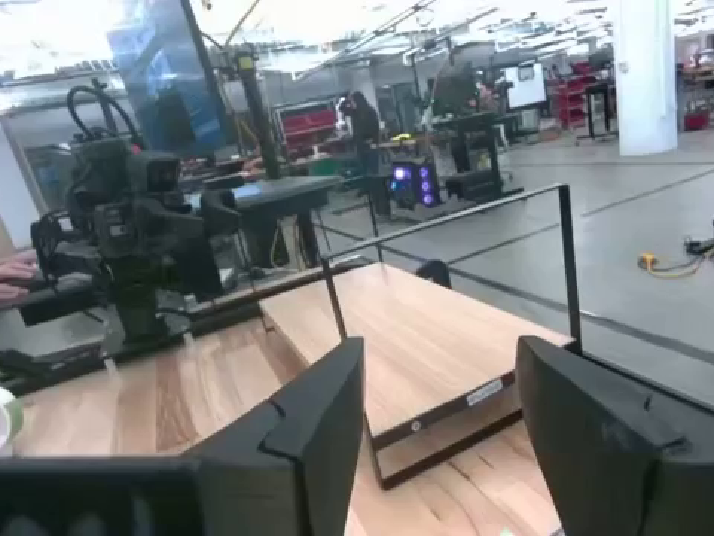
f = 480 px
Operator: Give the depth of the point at (x=421, y=349) relative to the camera. Answer in a sentence.
Robot: I'd say 0.47 m.
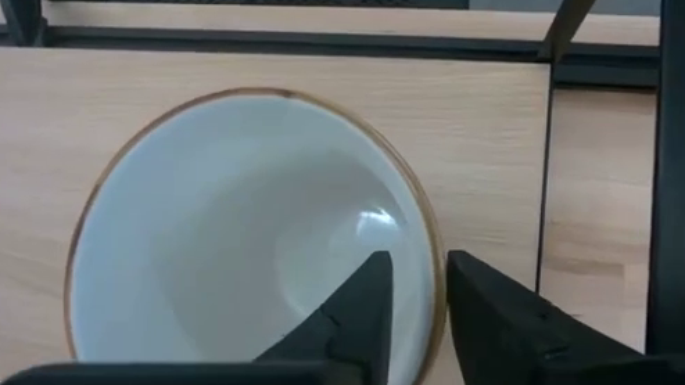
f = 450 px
Operator: Give the depth of the point at (x=304, y=4) relative to the camera. Answer in a sentence.
Robot: I'd say 0.60 m.
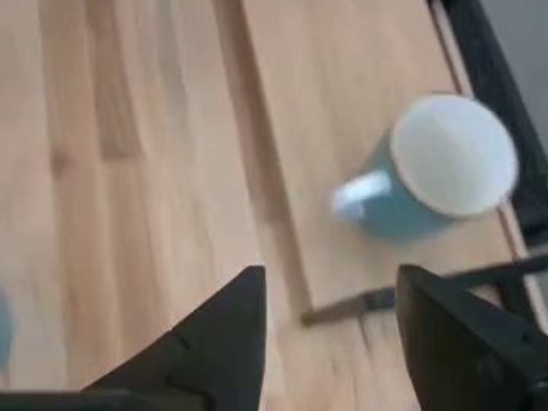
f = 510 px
Operator: Give the depth of the point at (x=74, y=212) relative to the camera. Answer in a sentence.
Robot: I'd say 0.45 m.
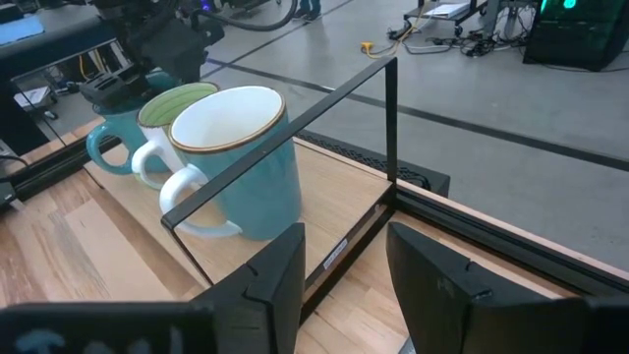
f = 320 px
Operator: Give the depth of the point at (x=568, y=126) relative to the camera. Answer in a sentence.
Robot: I'd say 1.71 m.
